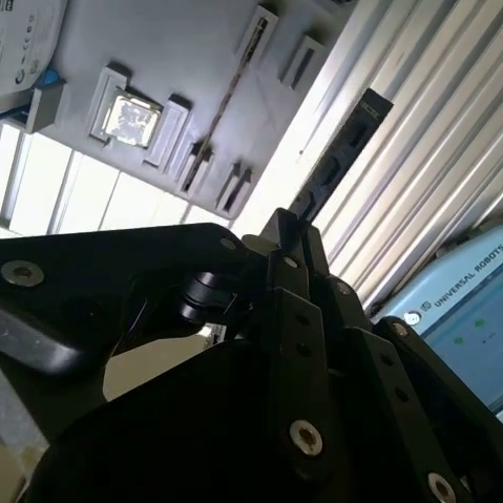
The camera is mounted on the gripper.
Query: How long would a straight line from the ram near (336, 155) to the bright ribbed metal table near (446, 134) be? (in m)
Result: 0.244 m
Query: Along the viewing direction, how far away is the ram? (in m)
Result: 0.139 m
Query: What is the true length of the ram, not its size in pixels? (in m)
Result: 0.049 m
